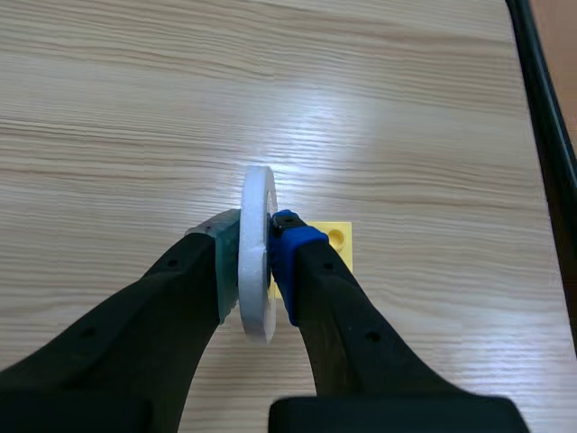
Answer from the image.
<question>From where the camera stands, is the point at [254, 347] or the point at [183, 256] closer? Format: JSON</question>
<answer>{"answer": "point at [183, 256]"}</answer>
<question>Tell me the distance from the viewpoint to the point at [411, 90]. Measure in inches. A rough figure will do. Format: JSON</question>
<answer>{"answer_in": 12}</answer>
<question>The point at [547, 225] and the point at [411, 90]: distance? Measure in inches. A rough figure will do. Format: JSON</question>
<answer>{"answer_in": 6}</answer>
